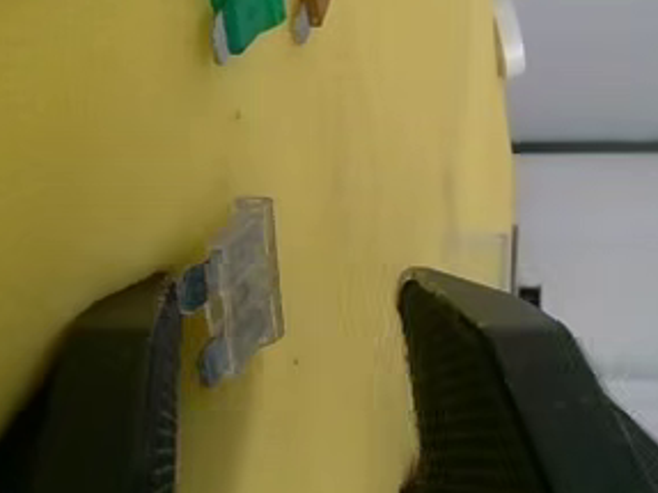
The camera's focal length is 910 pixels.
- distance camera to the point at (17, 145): 69 mm
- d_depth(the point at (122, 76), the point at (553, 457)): 23 mm
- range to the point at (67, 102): 77 mm
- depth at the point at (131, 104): 90 mm
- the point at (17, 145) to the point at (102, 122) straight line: 14 mm
